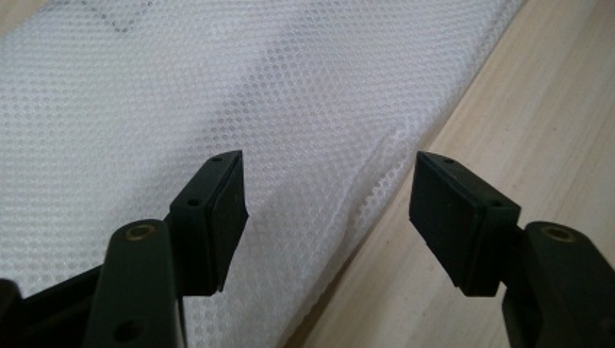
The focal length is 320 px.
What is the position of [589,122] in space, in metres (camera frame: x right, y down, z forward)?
(0.132, -0.024, 0.146)

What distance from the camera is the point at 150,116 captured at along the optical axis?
15.1 cm

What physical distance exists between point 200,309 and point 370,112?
112 mm

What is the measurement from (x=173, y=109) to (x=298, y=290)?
102 mm

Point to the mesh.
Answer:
(218, 109)

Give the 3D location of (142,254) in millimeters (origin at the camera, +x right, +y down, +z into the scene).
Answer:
(-33, 16, 63)

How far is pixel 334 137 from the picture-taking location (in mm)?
145

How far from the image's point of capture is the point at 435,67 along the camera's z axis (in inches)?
6.01

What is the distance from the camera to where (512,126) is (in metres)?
0.147

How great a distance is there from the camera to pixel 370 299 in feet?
0.428

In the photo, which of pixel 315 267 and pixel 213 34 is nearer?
pixel 315 267

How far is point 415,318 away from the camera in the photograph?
12.8 centimetres

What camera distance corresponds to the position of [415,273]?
132 mm

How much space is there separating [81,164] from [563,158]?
8.78 inches

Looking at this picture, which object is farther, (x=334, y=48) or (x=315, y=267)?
(x=334, y=48)

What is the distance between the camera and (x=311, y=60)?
155 millimetres

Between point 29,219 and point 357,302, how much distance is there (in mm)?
150

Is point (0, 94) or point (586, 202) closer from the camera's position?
point (586, 202)
